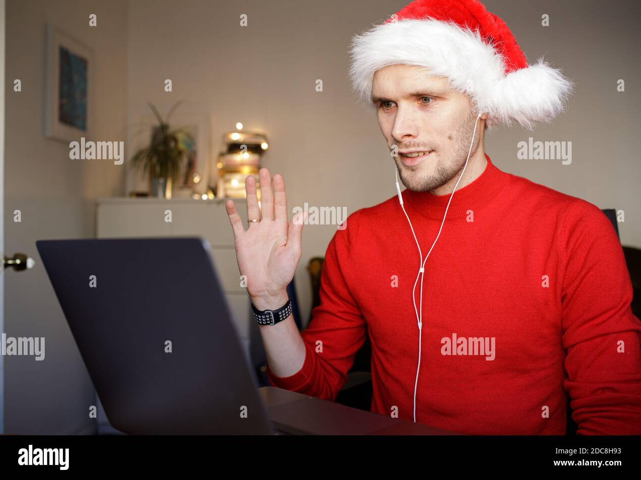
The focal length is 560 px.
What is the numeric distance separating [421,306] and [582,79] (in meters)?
2.75

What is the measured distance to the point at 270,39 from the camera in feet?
11.9

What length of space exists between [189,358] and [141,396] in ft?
0.46

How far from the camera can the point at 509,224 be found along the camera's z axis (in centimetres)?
124

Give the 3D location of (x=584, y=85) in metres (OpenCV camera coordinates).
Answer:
(1.58, -0.93, 3.34)

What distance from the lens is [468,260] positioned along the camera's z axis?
4.05 feet

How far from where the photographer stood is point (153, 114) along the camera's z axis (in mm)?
3709

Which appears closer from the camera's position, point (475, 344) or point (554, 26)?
point (475, 344)

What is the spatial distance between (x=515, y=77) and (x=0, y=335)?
4.73 feet

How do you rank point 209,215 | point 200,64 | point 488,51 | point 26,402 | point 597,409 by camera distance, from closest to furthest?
point 597,409 < point 488,51 < point 26,402 < point 209,215 < point 200,64

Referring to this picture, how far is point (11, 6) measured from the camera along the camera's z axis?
2.51 meters

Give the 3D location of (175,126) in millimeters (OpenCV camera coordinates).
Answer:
(-949, -746, 3649)

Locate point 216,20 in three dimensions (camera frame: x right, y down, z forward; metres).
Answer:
(-0.68, -1.45, 3.68)

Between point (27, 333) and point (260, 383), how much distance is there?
1137 millimetres

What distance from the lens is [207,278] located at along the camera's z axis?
0.54m

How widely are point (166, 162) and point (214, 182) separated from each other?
0.42 metres

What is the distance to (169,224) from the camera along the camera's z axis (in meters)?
3.08

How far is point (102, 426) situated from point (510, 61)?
2.99 meters

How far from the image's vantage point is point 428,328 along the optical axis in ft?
4.02

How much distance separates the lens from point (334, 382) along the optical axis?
51.8 inches

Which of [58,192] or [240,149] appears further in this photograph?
[240,149]

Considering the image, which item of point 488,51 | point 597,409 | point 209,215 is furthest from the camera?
point 209,215
